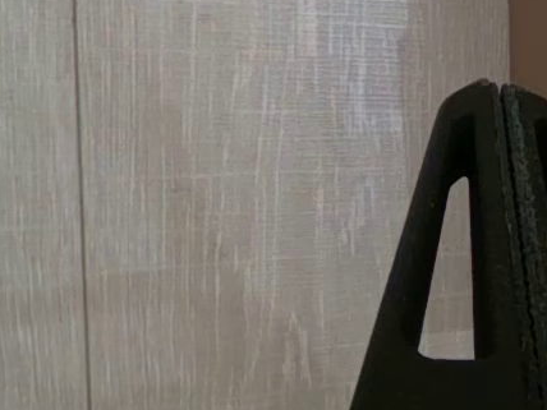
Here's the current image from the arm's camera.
the spot at [309, 141] depth ... 35.4 cm.
closer one (the spot at [493, 167], the spot at [93, 402]) ... The spot at [493, 167].
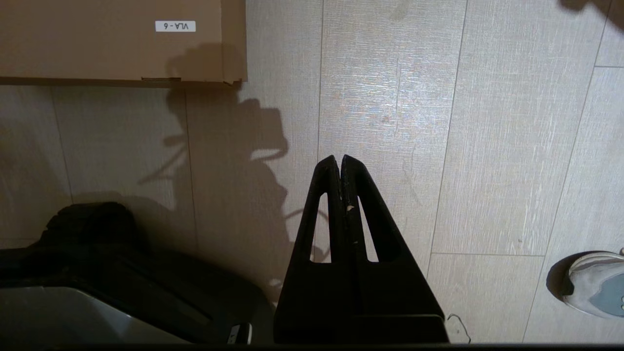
the spot at [246, 47] depth ... 43.5 cm.
closer one (the spot at [86, 226], the spot at [463, 338]) ... The spot at [86, 226].
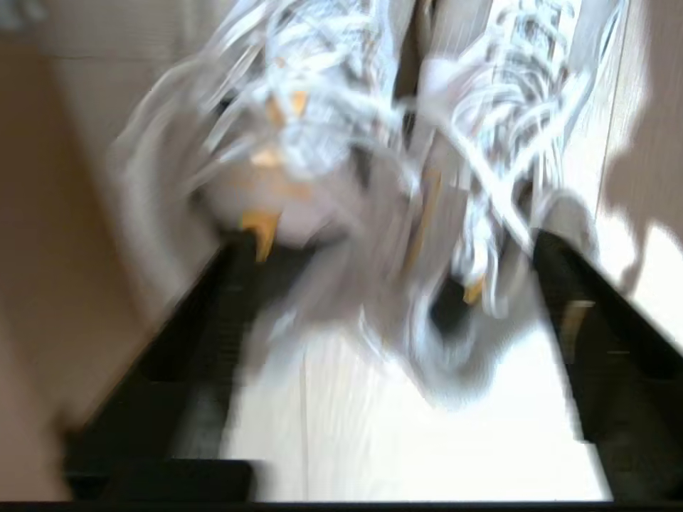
the spot at [476, 417] depth ... 31.8 cm.
closer one (the spot at [624, 78], the spot at [468, 424]) ... The spot at [624, 78].
